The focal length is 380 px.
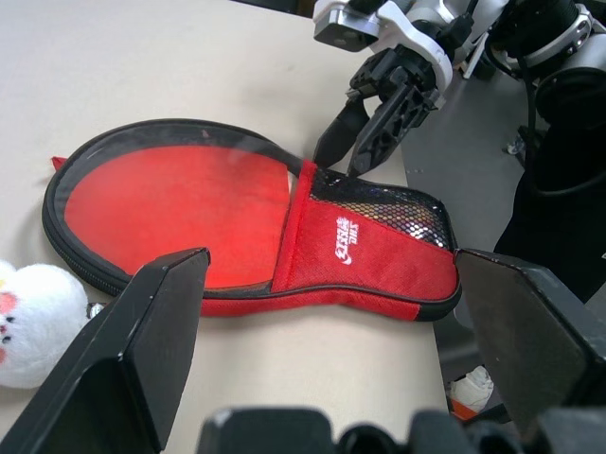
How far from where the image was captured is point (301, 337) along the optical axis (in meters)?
0.212

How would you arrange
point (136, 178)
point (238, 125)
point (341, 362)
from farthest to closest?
point (238, 125), point (136, 178), point (341, 362)

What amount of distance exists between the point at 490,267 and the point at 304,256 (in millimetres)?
153

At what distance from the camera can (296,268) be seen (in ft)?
0.746

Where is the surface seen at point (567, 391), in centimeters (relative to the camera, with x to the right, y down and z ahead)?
(4.5, 2.7, 6.3)

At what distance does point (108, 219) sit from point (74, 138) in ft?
0.355

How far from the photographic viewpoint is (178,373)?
77mm

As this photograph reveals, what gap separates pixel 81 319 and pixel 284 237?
0.120 m

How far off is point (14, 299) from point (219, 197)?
0.133 metres

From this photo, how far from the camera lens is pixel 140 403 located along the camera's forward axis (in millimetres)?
63

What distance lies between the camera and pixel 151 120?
1.003 ft

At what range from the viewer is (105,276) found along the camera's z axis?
7.87 inches

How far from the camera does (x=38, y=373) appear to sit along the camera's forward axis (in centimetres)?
16.6

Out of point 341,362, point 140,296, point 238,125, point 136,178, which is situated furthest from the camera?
point 238,125

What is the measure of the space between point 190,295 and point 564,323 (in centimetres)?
7.4

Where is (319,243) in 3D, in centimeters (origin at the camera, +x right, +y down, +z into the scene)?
(1.1, 0.9, 24.2)

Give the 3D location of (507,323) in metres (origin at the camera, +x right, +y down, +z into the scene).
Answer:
(0.043, 0.020, 0.079)

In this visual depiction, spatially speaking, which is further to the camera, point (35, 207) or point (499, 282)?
point (35, 207)

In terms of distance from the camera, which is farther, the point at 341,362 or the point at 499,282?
the point at 341,362

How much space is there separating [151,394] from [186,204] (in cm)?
19.8

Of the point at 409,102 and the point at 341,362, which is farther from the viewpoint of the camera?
the point at 409,102

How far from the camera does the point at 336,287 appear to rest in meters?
0.223

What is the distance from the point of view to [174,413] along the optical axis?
7.4 centimetres
